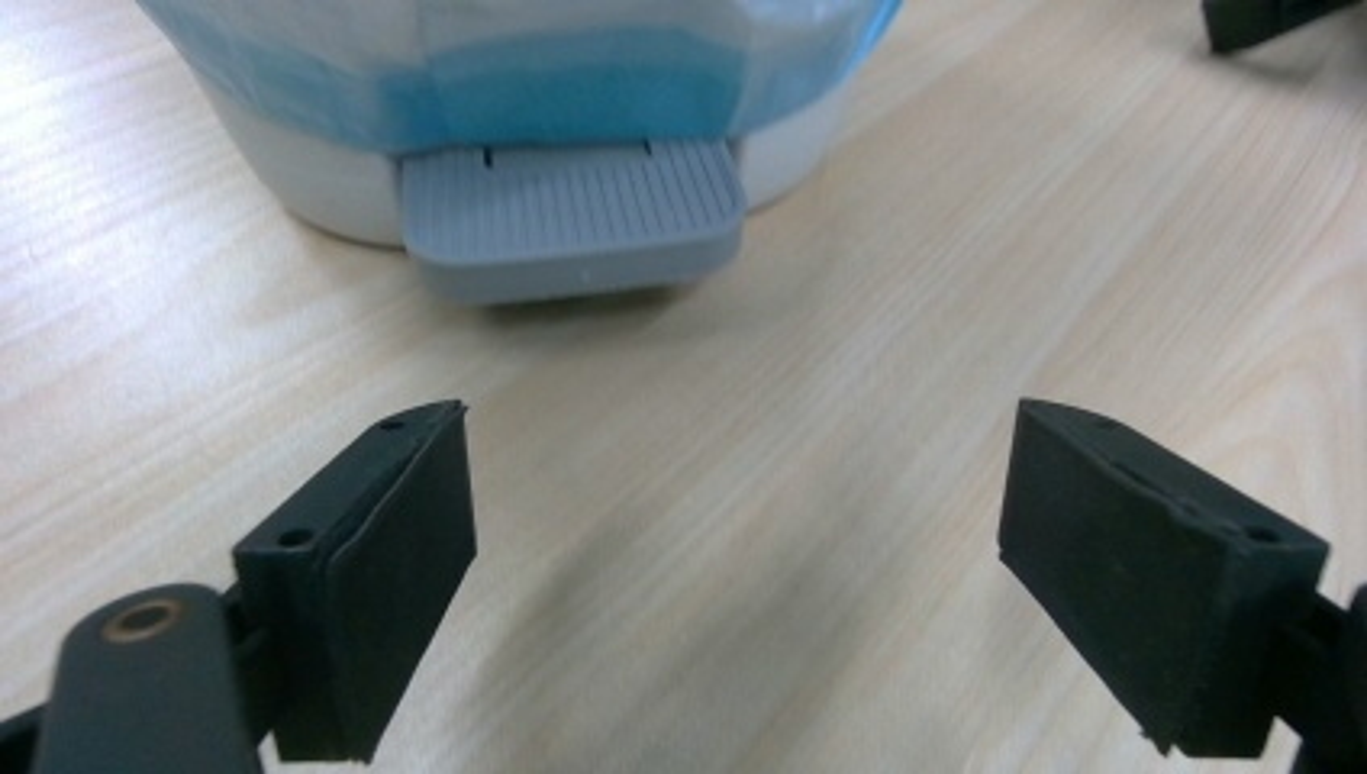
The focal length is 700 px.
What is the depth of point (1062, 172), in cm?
21.4
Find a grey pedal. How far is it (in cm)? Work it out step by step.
Position in the image: (575, 217)
Edge pixels: (403, 228), (741, 217)
Size in pixels = √((741 - 403)² + (228 - 217)²) = 338 px
True size ≈ 6.7 cm
Distance from the camera = focal length · true size / size in pixels = 700 · 6.7 / 338 = 13.9 cm
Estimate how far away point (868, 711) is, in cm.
11.7
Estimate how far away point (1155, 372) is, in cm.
16.8
